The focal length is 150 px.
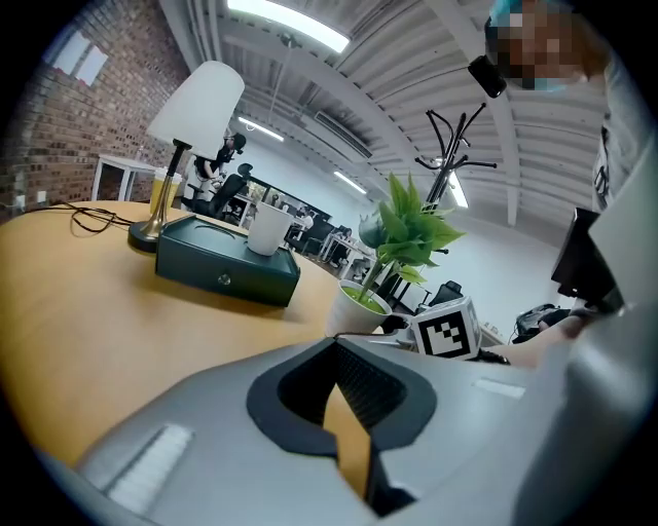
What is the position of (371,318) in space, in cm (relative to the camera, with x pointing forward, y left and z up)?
(22.5, -5.9, -8.6)

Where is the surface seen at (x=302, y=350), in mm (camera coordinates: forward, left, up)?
(87, 18, -54)

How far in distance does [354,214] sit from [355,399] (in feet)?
17.591

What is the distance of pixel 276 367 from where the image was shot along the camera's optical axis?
0.076 metres

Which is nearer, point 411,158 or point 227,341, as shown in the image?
point 227,341

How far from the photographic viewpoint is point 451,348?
5.42 inches

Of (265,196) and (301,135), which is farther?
(265,196)

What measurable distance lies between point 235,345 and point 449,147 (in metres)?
0.931

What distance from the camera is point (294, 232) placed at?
344.0cm

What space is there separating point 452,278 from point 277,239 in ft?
12.048

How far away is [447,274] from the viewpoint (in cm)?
291.9

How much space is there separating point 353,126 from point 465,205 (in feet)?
8.225

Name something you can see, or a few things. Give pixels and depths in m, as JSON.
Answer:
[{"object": "pot", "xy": [359, 309], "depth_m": 0.224}]

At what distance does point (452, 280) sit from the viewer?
2623 mm

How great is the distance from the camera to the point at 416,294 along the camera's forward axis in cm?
325.7

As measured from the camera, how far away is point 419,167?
2.431 metres

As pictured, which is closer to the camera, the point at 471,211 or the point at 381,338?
the point at 381,338

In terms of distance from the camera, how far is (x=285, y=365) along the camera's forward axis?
0.253 ft
